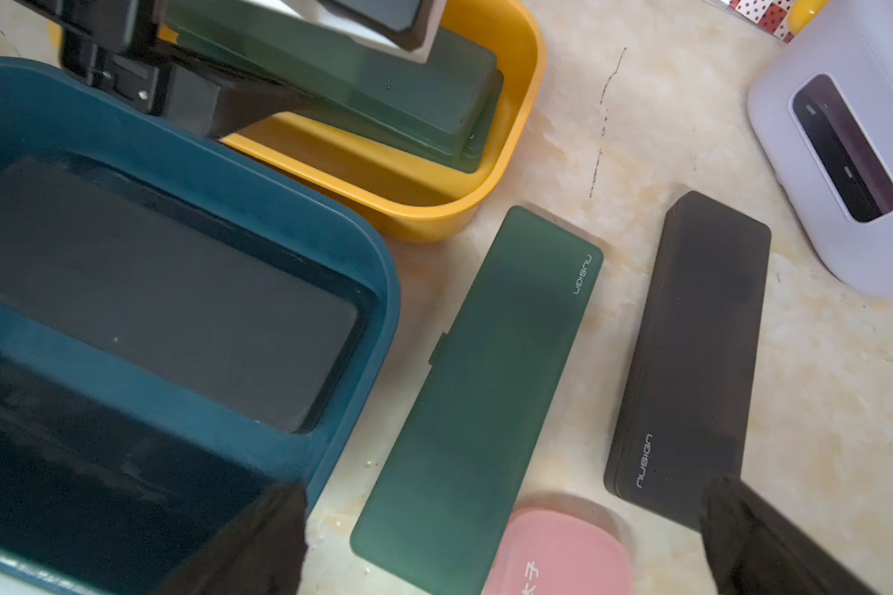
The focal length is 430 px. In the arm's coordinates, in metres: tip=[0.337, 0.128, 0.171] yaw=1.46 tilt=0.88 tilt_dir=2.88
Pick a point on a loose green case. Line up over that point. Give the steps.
Loose green case: at (480, 400)
Spot straight below the gripper: (452, 490)
Error right in the picture ≈ 0.012 m
Error up in the picture ≈ 0.043 m
Picture right, in the arm's axes = (cos(yaw), sin(yaw)) = (cos(1.46), sin(1.46)) = (0.111, 0.994)
Picture up, in the arm's axes = (-sin(yaw), cos(yaw)) = (-0.994, 0.111)
Move = error right × picture right + error up × picture up = 0.012 × (0.111, 0.994) + 0.043 × (-0.994, 0.111) = (-0.041, 0.017) m
New position = tip + move = (0.337, 0.128) + (-0.041, 0.017) = (0.296, 0.145) m
Distance to move = √((-0.041)² + 0.017²) = 0.044 m
Lined up to begin with (within 0.02 m)? 0.044 ≥ 0.02, so no
